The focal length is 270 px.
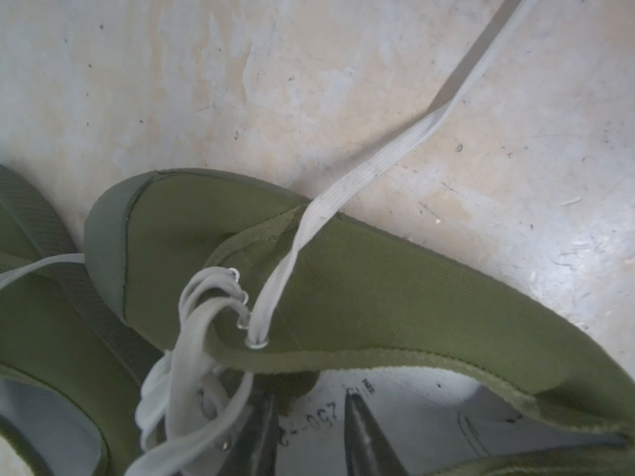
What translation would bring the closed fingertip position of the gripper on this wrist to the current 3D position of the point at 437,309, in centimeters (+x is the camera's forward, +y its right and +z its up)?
(0.3, 4.8, 3.1)

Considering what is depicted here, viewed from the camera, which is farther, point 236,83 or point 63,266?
point 63,266

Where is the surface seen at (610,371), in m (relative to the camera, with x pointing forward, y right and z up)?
(0.092, 0.096, -0.041)

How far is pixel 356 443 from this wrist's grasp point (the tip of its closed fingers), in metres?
0.029

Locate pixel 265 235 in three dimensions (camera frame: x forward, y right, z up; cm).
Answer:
(11.2, -2.2, 0.1)

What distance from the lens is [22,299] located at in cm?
14.5

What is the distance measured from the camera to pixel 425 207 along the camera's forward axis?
0.131m

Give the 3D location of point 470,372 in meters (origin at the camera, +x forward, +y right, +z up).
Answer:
(0.093, 0.052, -0.043)

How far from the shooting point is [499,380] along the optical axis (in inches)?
3.68

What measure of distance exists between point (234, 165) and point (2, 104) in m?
0.196

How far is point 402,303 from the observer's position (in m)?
0.097

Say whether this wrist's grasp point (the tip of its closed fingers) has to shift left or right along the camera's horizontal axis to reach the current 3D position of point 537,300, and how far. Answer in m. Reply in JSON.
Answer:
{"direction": "right", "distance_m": 0.105}

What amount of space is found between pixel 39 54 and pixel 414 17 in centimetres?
23.3

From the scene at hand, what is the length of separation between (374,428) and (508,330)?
5.6 cm

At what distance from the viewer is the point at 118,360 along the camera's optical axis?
15.5 centimetres

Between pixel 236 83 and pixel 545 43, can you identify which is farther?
pixel 236 83

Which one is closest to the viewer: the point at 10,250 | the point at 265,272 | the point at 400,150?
the point at 265,272

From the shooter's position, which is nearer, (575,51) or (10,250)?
(575,51)

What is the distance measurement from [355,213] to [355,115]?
0.044m

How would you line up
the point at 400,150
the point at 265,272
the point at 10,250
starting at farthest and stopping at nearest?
the point at 10,250 → the point at 400,150 → the point at 265,272

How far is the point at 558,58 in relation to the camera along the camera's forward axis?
112 millimetres

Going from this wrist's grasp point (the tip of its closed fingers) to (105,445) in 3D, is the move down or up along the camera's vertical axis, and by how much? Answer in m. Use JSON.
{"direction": "down", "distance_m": 0.055}

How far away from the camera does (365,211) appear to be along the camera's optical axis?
13.8 centimetres

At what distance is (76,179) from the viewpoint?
7.11 inches

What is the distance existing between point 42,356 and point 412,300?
7.73 inches

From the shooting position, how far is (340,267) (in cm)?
10.2

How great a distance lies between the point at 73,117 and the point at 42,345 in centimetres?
13.7
